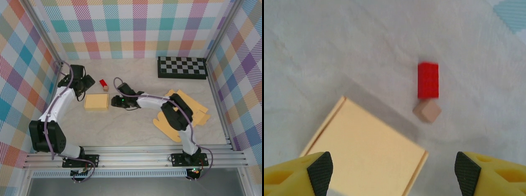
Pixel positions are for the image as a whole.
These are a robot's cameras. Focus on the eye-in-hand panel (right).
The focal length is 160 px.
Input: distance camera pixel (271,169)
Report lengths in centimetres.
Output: 6.8 centimetres
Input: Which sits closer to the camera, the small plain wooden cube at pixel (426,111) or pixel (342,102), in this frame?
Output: pixel (342,102)
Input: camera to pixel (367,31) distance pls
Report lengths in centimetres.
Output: 27.0 centimetres
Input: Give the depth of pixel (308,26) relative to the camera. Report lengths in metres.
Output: 0.238 metres
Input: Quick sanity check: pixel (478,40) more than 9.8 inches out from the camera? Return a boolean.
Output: true
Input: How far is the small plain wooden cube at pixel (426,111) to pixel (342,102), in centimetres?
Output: 13.3 centimetres
